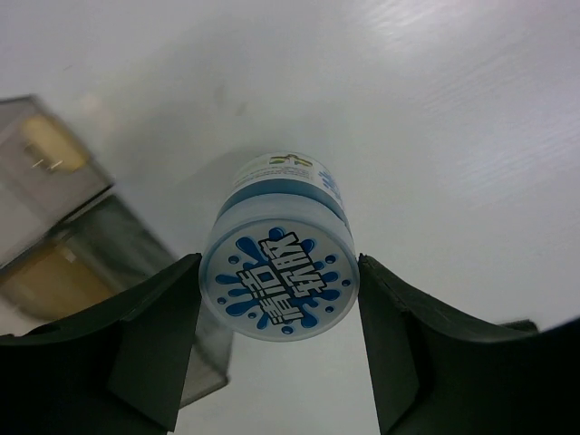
(1) distance from the small blue-speckled jar located at (278, 282) to the point at (132, 81) (inches)?
Solution: about 7.0 inches
(2) Quick sanity check: the small blue-speckled jar located at (278, 282) more than 12 inches out from the camera?
Solution: no
(3) Checking: how far is the point at (205, 66) from my camera right now (inches)?
Solution: about 8.8 inches
(4) Okay, how far behind the point at (213, 112) does the point at (194, 413) sit (inches)?
Solution: about 5.9 inches
(5) The point at (370, 41) — depth (inches)?
Solution: about 8.2 inches
(6) Find the depth of the point at (125, 36). I need it in inches.
Solution: about 8.6 inches
(7) Need depth of the point at (132, 81) from the camera. I need it in inches.
Solution: about 9.1 inches
(8) Could you estimate how far the point at (233, 88) is from the camera (inches)?
Solution: about 9.0 inches
